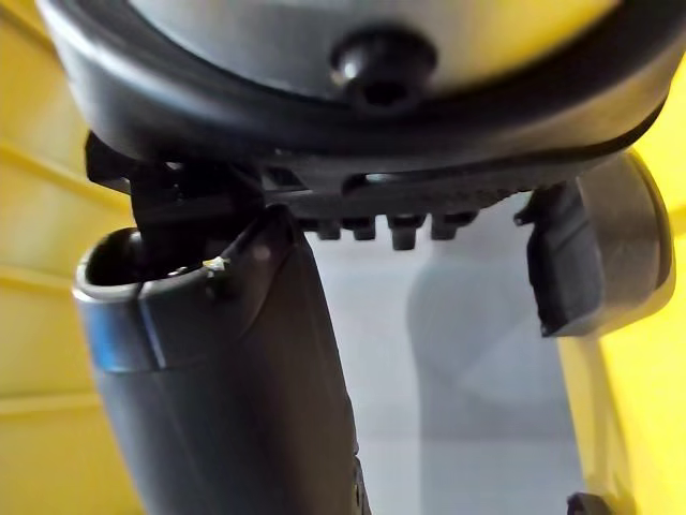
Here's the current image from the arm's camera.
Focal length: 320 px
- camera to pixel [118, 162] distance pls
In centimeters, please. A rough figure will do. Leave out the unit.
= 7
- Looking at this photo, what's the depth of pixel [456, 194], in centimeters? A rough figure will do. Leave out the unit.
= 8
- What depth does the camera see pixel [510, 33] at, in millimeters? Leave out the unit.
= 48
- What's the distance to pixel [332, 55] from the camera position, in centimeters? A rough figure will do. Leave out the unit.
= 5
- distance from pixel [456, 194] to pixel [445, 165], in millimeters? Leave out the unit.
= 17
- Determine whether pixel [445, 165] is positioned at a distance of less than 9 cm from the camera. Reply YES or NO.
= YES.
